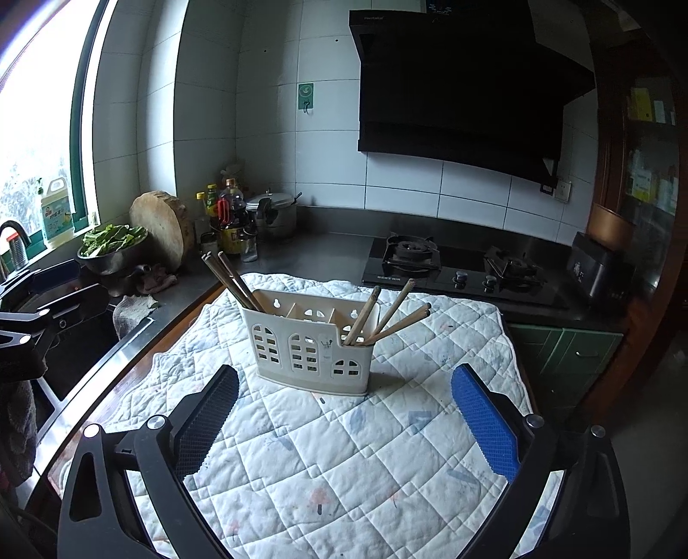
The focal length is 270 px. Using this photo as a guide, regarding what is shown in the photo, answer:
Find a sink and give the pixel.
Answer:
(72,339)

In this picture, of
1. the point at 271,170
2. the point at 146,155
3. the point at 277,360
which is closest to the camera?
the point at 277,360

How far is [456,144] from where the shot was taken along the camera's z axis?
2.840 feet

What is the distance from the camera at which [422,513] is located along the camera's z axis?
22.8cm

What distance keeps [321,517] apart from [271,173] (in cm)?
128.1

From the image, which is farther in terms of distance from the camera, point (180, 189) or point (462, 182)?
point (462, 182)

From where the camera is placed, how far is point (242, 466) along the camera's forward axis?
0.912 feet

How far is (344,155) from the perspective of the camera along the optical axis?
1051mm

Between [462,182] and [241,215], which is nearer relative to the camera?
[241,215]

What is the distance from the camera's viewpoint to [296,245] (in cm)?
105.2

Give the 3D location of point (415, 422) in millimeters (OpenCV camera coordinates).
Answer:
(109, 196, 357)

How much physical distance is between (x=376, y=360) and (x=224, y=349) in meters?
0.299

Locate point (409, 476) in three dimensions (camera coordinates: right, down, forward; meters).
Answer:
(0.087, 0.240, 0.278)

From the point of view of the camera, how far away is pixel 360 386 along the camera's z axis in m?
0.397

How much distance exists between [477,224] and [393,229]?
1.295 ft

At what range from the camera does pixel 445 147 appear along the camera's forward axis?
2.903ft

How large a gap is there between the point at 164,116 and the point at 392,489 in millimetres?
1240

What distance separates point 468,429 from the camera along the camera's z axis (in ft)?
1.097
